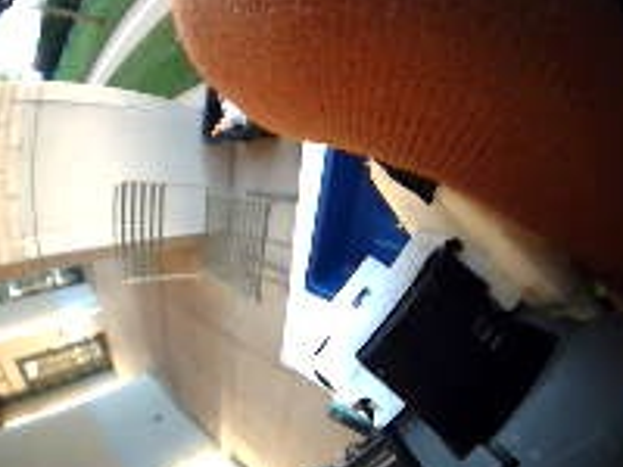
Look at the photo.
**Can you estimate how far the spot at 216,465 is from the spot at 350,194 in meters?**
3.44

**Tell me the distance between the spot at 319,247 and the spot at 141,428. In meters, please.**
3.94

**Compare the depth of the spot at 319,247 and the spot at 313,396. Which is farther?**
spot at 313,396

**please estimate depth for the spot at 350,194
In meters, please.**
0.35

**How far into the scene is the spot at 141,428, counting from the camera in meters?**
2.04

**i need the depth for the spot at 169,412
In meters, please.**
2.44

